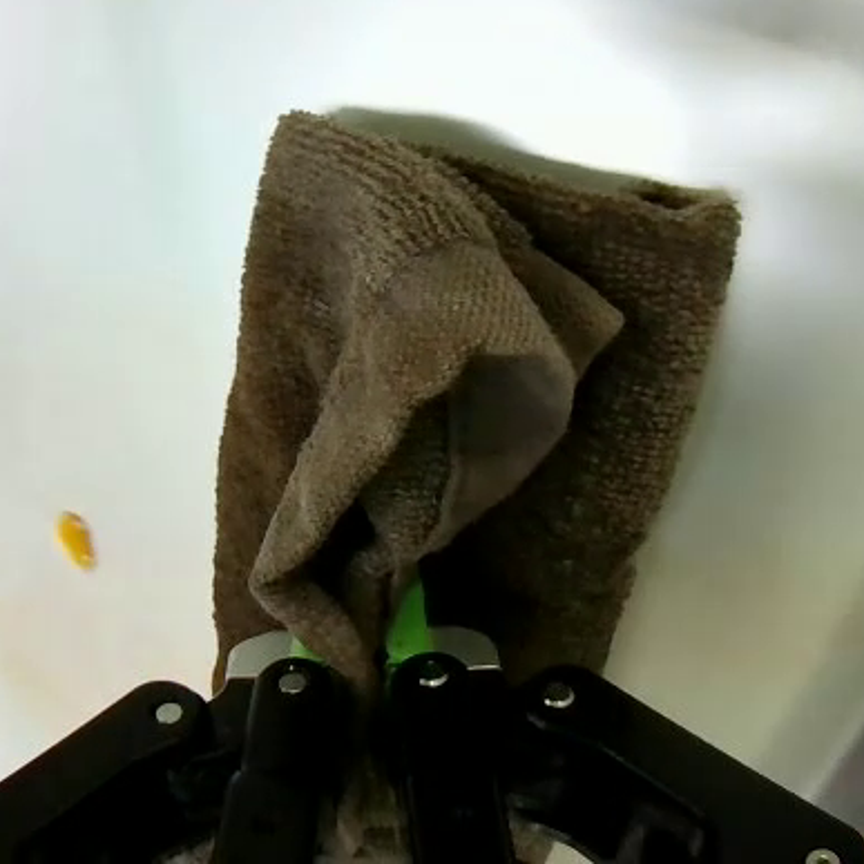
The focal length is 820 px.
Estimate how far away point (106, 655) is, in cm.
20.9
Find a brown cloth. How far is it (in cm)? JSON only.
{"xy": [476, 340], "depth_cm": 10.1}
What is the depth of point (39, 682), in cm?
22.7
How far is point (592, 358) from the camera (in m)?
0.119
